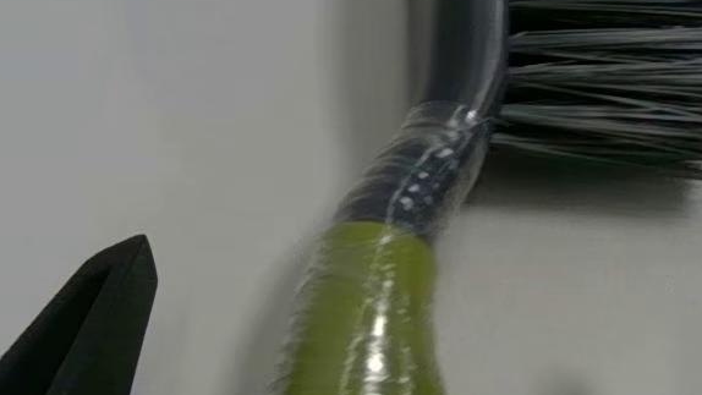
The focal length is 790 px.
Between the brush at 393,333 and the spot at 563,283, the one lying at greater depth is the spot at 563,283.
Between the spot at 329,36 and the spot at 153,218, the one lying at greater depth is the spot at 329,36.
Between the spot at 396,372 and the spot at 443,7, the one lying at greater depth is the spot at 443,7.
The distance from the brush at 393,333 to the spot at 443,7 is 0.073 metres.
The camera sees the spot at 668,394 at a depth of 0.155 metres.
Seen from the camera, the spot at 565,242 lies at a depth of 0.175 metres.
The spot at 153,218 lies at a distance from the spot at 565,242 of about 0.091 metres.
